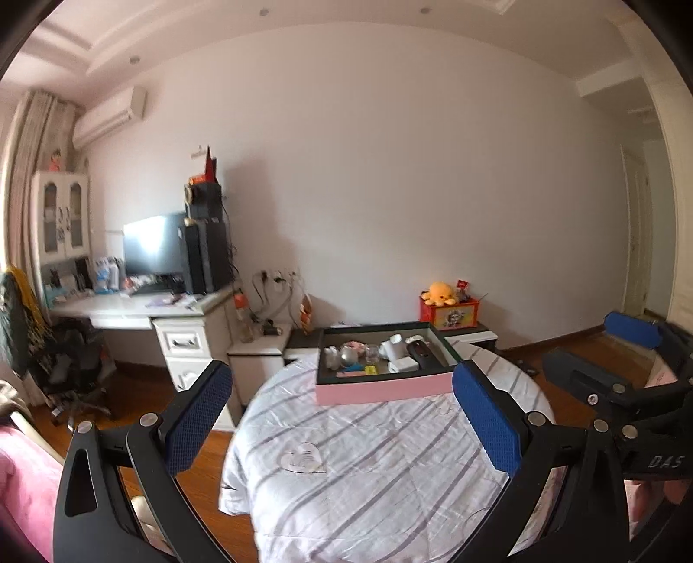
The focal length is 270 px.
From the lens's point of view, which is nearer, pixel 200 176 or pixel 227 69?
pixel 200 176

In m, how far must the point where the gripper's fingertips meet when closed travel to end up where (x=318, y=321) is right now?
1.524

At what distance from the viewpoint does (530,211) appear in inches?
60.24

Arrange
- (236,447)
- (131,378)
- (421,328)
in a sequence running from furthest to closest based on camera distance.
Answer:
1. (131,378)
2. (421,328)
3. (236,447)

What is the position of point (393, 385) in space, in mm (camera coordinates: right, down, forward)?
(94, 176, 439)

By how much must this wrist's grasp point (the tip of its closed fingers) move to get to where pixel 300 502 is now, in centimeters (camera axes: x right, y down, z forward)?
(-4.7, 22.8, 11.0)

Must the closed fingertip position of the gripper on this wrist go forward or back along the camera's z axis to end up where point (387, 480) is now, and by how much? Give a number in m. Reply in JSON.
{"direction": "forward", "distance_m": 0.139}

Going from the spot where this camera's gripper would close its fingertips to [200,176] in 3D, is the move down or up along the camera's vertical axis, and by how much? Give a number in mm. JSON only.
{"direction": "up", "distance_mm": 607}

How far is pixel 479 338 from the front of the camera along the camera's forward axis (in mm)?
1311

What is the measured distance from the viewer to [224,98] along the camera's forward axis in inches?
52.49

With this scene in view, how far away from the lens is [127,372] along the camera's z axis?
5.438ft

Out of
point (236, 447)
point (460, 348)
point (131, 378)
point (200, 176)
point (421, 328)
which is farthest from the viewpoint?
point (131, 378)

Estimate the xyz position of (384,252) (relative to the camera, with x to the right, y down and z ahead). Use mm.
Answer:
(265, -194, 1561)

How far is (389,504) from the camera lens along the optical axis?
23.0 cm

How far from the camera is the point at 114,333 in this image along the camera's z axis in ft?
5.354

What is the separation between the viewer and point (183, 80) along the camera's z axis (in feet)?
4.167

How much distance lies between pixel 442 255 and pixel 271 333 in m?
1.124

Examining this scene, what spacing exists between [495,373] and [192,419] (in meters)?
0.569

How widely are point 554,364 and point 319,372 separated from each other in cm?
42.0

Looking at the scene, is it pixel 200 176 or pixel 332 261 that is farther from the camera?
pixel 332 261

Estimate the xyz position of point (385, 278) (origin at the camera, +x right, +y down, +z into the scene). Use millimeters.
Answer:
(274, -41, 1592)

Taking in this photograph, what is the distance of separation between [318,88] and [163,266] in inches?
57.83

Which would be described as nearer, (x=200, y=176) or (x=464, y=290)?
(x=200, y=176)

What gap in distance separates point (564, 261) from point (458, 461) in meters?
2.182

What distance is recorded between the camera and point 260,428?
1.232 ft

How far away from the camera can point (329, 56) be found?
1.293 m

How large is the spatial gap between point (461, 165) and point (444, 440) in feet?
5.387
